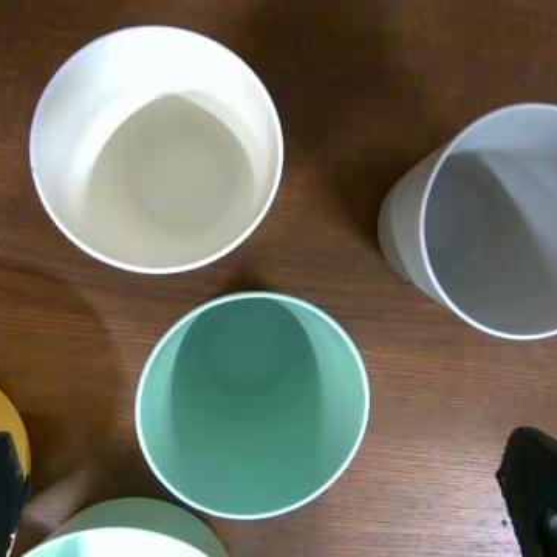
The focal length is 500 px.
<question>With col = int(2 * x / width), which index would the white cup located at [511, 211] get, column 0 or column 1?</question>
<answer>column 1</answer>
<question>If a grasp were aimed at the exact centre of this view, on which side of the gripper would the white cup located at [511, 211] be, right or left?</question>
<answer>right</answer>
